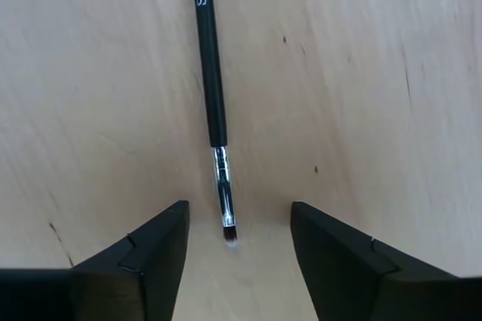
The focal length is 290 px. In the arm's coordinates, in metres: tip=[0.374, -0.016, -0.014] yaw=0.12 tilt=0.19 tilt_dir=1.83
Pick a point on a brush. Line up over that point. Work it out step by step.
Brush: at (211, 89)
Going straight down, the gripper lands at: (239, 213)
Gap right in the image ≈ -0.010 m
Gap up in the image ≈ 0.045 m
Image right, in the arm's axes = (cos(yaw), sin(yaw)) = (cos(0.12), sin(0.12)) = (0.993, 0.120)
Image up, in the arm's axes = (-sin(yaw), cos(yaw)) = (-0.120, 0.993)
Move = gap right * image right + gap up * image up = -0.010 * (0.993, 0.120) + 0.045 * (-0.120, 0.993) = (-0.015, 0.043) m
Goal = tip + move = (0.374, -0.016) + (-0.015, 0.043) = (0.359, 0.027) m
Distance to move = sqrt((-0.015)^2 + 0.043^2) = 0.046 m
Lined up before moving (within 0.02 m)? 0.046 >= 0.02, so no
